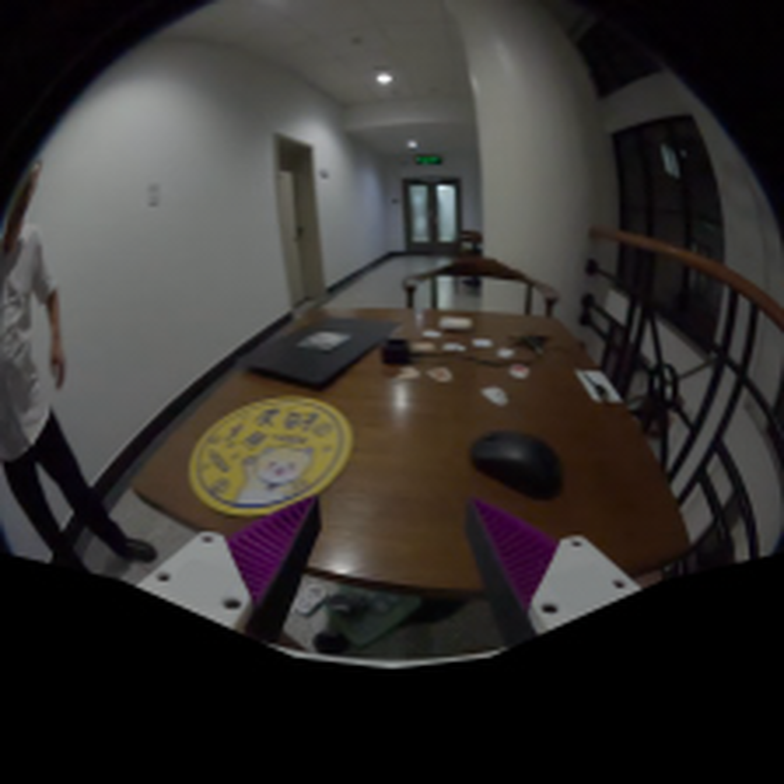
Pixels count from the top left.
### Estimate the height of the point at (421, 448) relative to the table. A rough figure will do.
The point at (421, 448) is 0 cm above the table.

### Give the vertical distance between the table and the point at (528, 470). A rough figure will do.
Relative to the table, the height of the point at (528, 470) is 3 cm.

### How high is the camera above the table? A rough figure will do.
The lens's height over the table is 25 cm.

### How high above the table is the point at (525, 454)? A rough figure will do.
Relative to the table, the height of the point at (525, 454) is 4 cm.

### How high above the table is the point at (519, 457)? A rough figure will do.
The point at (519, 457) is 3 cm above the table.

